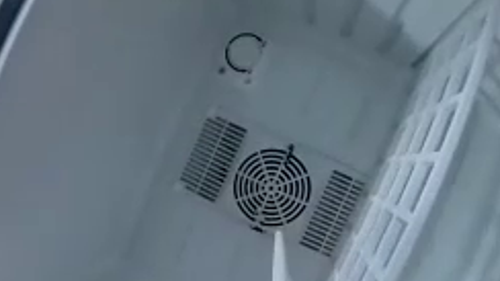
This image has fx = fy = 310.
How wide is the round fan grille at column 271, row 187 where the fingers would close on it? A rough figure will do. 8 centimetres
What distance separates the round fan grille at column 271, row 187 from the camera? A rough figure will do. 32 centimetres
